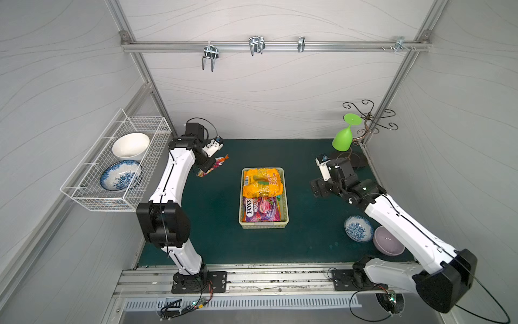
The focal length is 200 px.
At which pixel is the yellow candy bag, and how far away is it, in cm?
(267, 182), 91.5 cm
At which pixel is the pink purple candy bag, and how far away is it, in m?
(255, 209), 0.868 m
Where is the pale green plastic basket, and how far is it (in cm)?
(281, 224), 85.4 cm
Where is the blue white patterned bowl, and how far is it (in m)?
(358, 228), 0.879 m
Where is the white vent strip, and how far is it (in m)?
(155, 303), 0.709 m
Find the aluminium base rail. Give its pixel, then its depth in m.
(274, 280), 0.768 m
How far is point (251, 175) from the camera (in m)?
0.935
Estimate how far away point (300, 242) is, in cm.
85.3
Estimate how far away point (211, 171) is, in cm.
89.2
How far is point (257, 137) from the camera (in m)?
1.231
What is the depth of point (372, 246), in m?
0.817
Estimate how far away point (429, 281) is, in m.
0.417
